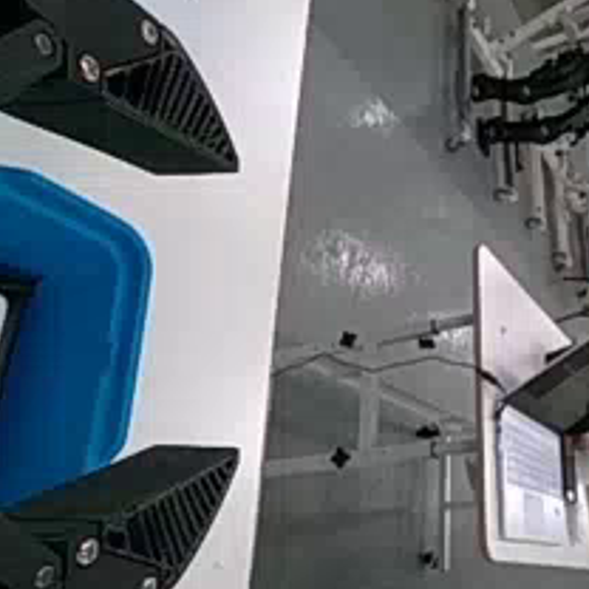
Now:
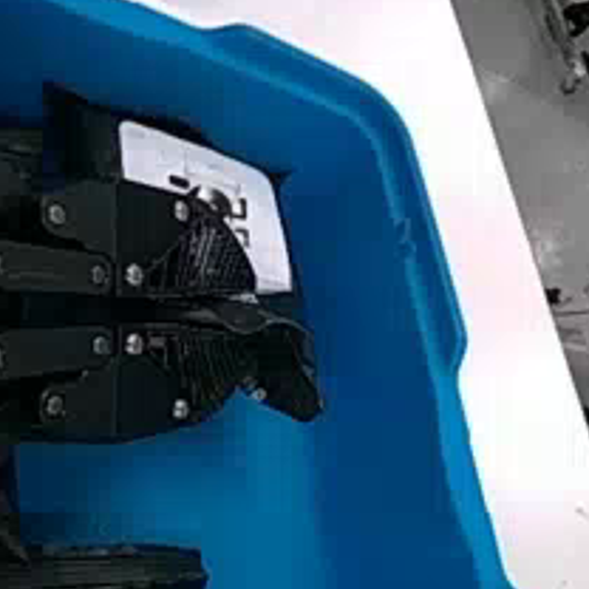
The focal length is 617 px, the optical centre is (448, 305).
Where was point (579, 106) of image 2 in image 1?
[456, 166]
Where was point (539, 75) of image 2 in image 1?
[429, 124]
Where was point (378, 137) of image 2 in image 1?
[125, 264]
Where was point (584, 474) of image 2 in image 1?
[237, 536]
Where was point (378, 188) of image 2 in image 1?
[108, 305]
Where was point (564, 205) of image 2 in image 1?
[408, 250]
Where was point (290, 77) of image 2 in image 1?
[62, 210]
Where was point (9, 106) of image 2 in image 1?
out of view
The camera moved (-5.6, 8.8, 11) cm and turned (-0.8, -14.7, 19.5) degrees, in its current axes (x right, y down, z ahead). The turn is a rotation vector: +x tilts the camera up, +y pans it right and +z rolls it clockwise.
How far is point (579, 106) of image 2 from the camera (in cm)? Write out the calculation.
Same point in image 1: (456, 166)
Lens distortion: small
Without the rotation = (456, 166) rotated by (0.8, 14.7, -19.5) degrees = (565, 131)
Parallax in y = 131 - 106 = 25 px
Pixels from centre = 131 - 305 = -174 px
Depth = (focal length × move down - pixels from centre × move ahead) / parallax = (617 × 8.8 - (-174) × 11) / 25 = (5429.6 - (-1914)) / 25 = 7343.6 / 25 = 293.7 cm
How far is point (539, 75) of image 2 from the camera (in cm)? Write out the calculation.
Same point in image 1: (429, 124)
Lens distortion: small
Without the rotation = (429, 124) rotated by (0.8, 14.7, -19.5) degrees = (524, 102)
Parallax in y = 102 - 75 = 27 px
Pixels from centre = 102 - 305 = -203 px
Depth = (focal length × move down - pixels from centre × move ahead) / parallax = (617 × 8.8 - (-203) × 11) / 27 = (5429.6 - (-2233)) / 27 = 7662.6 / 27 = 283.8 cm
